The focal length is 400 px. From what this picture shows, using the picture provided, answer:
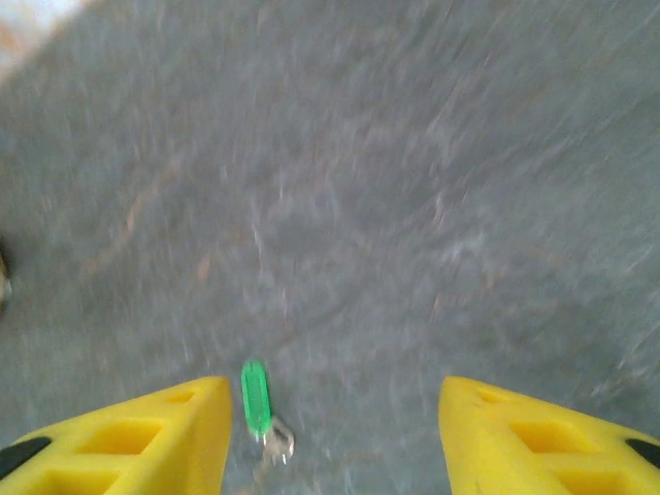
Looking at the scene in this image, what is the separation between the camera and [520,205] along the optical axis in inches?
8.31

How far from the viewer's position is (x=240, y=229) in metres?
0.310

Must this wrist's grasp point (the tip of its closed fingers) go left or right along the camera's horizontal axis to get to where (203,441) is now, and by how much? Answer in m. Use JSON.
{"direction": "left", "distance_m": 0.025}

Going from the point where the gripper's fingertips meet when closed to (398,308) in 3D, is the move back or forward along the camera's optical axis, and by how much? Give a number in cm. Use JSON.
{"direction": "forward", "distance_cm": 14.6}

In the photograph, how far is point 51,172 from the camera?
47.4cm

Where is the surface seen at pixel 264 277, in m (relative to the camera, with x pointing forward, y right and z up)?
(0.293, -0.051, -0.025)

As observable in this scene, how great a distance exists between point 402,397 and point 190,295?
192mm

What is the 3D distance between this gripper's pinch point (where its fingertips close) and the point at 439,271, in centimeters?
15.0

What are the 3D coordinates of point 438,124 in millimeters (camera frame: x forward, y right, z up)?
(238, 62, 71)

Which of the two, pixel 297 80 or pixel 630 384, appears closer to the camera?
pixel 630 384

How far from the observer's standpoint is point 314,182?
279 millimetres

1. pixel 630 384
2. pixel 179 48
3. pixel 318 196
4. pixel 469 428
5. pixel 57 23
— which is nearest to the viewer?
pixel 469 428

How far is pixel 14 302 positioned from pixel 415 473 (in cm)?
51.3

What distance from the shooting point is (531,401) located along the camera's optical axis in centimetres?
7.8

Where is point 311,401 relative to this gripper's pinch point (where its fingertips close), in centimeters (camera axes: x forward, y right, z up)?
(17.0, -1.5, -6.8)

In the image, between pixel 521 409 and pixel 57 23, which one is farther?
pixel 57 23

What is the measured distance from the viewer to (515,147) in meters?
0.215

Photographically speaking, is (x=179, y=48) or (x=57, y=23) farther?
(x=57, y=23)

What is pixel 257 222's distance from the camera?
30.2 cm

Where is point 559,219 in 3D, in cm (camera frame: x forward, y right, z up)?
(20.1, 11.3, 1.3)

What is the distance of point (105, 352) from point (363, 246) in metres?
0.290

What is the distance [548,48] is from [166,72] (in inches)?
12.77

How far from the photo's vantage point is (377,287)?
24.8 cm

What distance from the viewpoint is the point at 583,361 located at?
0.191m

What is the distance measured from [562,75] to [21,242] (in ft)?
1.935

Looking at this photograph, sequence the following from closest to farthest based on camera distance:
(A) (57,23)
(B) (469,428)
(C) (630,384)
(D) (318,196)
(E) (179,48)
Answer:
1. (B) (469,428)
2. (C) (630,384)
3. (D) (318,196)
4. (E) (179,48)
5. (A) (57,23)
